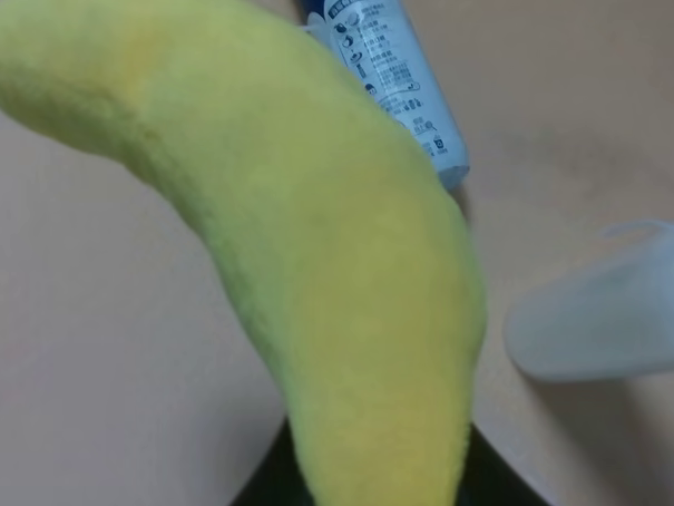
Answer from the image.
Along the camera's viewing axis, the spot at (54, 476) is 308 millimeters out.
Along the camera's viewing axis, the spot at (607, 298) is 246 millimeters out.
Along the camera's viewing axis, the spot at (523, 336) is 326 millimeters out.
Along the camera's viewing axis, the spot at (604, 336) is 254 millimeters out.
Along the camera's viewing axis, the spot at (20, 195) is 339 millimeters out.
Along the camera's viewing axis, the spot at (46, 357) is 321 millimeters out.
